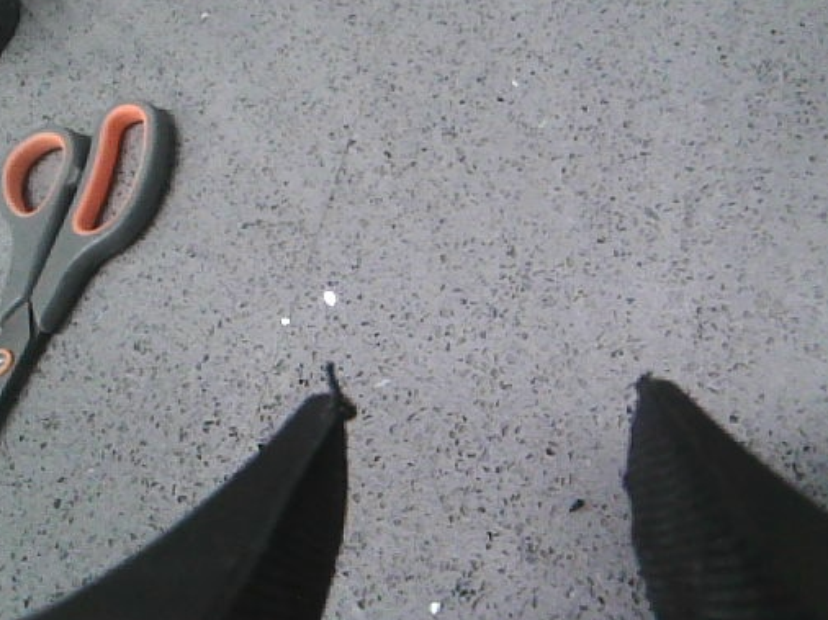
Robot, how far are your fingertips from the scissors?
263mm.
